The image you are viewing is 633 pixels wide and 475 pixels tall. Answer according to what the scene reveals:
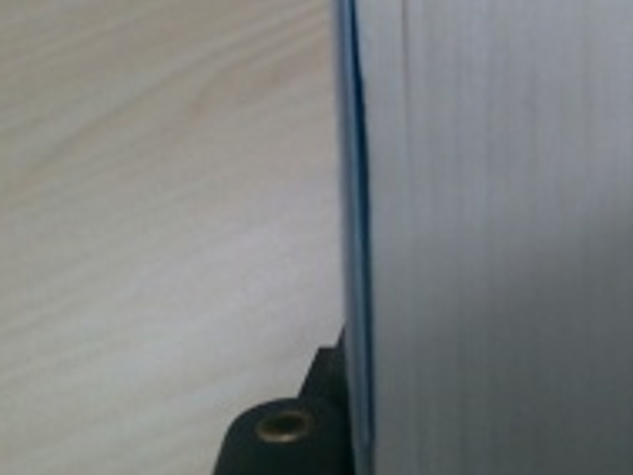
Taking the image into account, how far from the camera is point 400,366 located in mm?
65

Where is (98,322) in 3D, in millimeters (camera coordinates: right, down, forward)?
(-83, 34, 309)

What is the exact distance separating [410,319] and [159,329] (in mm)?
252

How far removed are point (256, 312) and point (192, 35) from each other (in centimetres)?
11.8

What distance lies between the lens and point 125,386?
0.304 metres

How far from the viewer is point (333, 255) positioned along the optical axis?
0.980 feet

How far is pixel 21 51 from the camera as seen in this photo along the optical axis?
33.0 cm

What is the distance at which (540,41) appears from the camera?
0.059 m

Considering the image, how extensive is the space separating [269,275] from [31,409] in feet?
0.345

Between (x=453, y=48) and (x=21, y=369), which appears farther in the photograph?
(x=21, y=369)

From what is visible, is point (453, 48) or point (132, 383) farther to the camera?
point (132, 383)

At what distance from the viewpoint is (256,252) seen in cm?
30.3

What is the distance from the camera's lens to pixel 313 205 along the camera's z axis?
302 mm

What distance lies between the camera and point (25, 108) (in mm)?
326

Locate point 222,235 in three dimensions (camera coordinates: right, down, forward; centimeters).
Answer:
(-3.6, 0.0, 30.6)

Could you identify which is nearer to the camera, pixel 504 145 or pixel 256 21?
pixel 504 145

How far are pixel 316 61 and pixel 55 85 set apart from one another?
10.6 cm

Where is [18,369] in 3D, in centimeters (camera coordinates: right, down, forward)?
(-11.4, 5.2, 31.2)

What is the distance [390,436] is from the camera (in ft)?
0.216

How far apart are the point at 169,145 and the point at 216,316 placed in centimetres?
7.2
